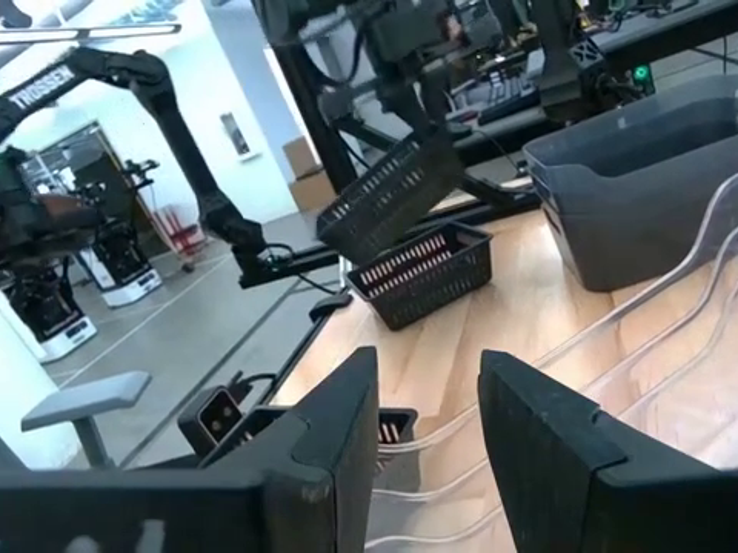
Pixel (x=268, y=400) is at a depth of 20.4 inches.
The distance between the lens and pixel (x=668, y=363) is 13.4 inches.
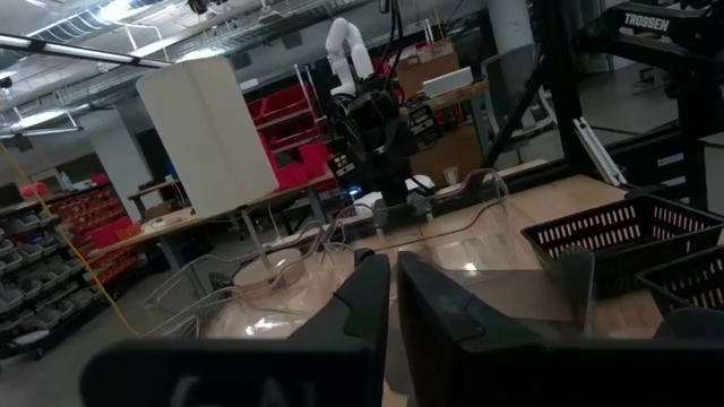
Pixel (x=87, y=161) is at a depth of 189.5 inches.
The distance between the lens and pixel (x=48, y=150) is 179.7 inches.
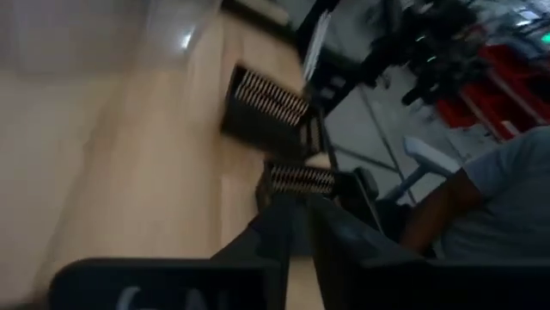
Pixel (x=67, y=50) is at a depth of 12.4 inches.
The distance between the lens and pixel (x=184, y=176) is 12.0 inches.
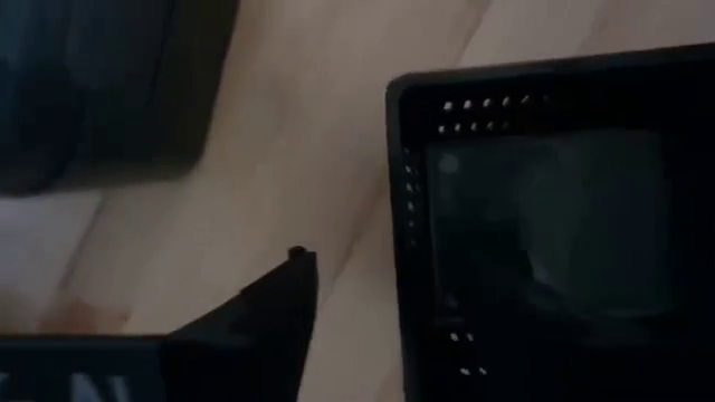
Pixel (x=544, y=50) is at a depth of 7.2 inches.
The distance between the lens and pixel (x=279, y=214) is 7.6 inches.
